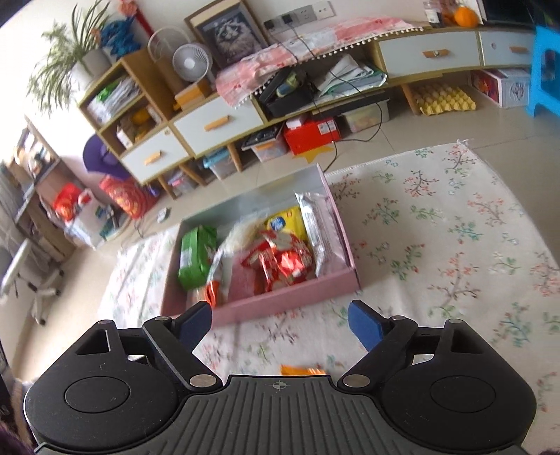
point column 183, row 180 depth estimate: 50.6 inches.
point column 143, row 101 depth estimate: 40.6 inches.
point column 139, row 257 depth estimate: 20.2 inches.
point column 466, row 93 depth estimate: 35.1 inches.
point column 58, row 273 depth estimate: 65.6 inches.
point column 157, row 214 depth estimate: 53.7 inches.
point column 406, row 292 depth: 9.6 inches.
